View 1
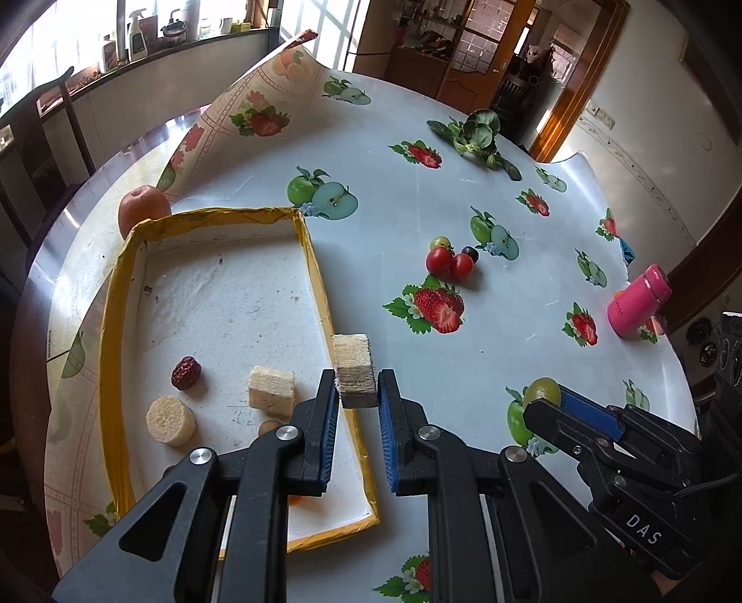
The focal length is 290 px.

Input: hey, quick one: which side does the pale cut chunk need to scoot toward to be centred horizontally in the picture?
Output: right
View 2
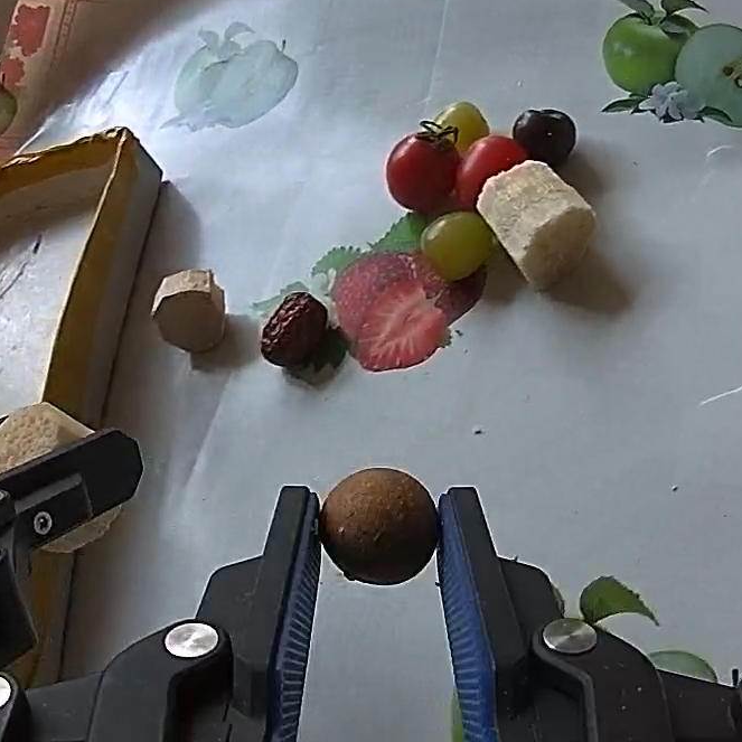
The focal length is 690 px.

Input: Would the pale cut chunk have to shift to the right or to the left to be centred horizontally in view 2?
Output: left
